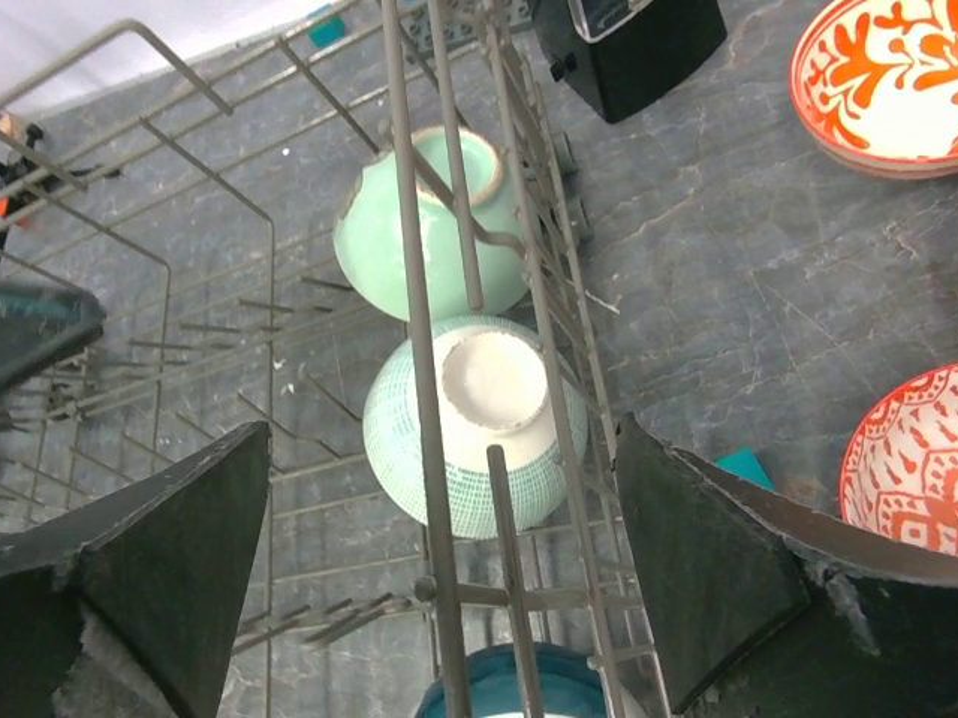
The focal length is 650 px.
1. Fingertips to the red-lattice bowl at column 930, row 78, what's the distance?
Estimated at 350 millimeters.
